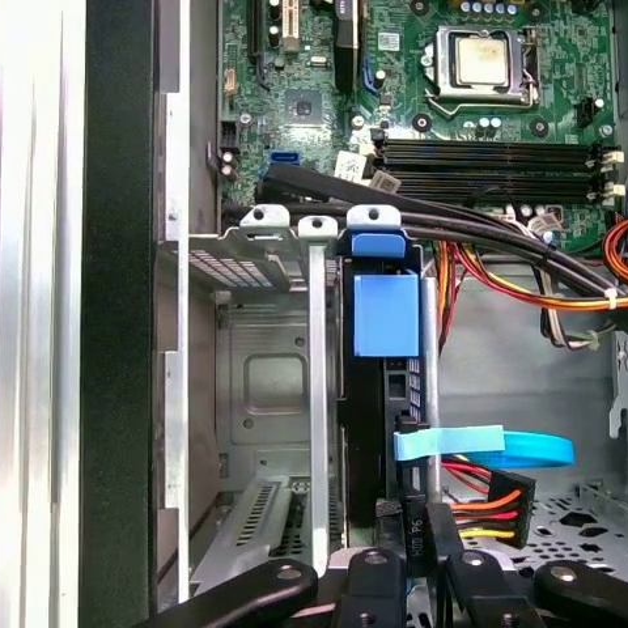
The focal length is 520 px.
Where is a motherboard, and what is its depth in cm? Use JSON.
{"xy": [475, 101], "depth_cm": 32.0}
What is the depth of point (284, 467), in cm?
31.1
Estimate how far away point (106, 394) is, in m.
0.140
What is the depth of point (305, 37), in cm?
31.3
